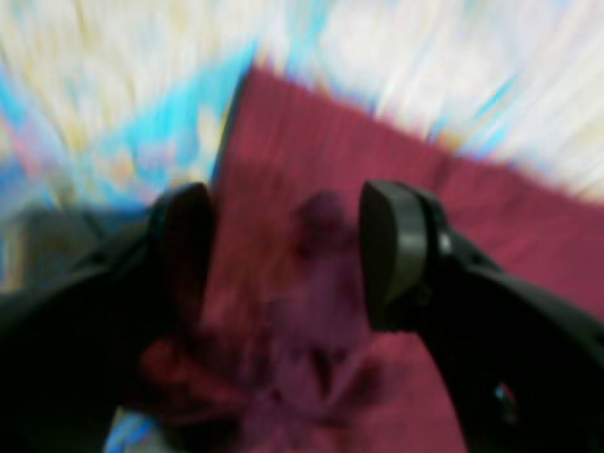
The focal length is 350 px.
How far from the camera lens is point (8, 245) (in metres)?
0.120

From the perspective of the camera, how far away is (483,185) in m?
0.167

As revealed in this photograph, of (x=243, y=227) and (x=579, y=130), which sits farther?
(x=579, y=130)

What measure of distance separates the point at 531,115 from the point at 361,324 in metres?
0.132

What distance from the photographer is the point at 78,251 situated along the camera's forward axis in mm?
125

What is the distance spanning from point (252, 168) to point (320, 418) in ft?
0.341

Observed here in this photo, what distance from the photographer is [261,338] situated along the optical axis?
5.18 inches

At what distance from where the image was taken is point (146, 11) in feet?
0.406

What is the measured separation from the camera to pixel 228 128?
135 mm

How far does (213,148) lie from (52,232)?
65 millimetres

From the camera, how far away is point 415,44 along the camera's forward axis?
0.152 m

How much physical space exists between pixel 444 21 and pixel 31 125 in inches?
6.63

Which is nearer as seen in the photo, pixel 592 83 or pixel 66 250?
pixel 66 250

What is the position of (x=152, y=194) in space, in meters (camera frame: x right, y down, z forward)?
(-0.056, -0.012, 0.131)

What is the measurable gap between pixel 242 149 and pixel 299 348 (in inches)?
3.14

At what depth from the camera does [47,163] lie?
0.397 ft

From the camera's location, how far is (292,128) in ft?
0.462

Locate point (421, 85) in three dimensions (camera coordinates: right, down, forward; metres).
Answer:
(0.052, -0.062, 0.155)

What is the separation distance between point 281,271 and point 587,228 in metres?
0.162

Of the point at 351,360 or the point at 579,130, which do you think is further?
the point at 579,130

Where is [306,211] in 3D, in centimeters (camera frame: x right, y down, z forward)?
(0.2, -0.6, 13.9)
